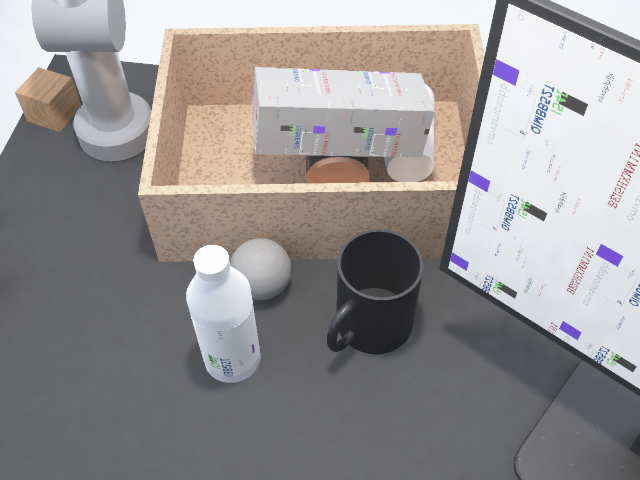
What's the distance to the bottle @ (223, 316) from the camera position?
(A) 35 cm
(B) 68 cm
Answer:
(B) 68 cm
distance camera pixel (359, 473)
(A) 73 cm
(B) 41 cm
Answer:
(A) 73 cm
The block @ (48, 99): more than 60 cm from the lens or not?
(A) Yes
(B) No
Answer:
(A) Yes
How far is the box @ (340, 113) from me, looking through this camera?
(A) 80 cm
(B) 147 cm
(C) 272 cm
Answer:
(A) 80 cm
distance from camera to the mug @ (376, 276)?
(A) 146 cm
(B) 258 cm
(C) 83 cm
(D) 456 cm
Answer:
(C) 83 cm
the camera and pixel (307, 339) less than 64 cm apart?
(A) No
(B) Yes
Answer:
(A) No
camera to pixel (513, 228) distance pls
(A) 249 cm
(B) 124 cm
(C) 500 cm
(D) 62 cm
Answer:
(D) 62 cm
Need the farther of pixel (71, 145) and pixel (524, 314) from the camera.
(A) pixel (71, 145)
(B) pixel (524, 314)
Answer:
(A) pixel (71, 145)
